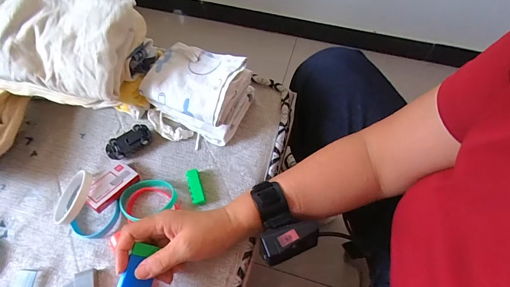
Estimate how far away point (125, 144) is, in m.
0.44
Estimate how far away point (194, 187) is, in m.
0.42
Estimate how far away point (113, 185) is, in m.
0.41
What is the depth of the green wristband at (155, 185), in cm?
41.4
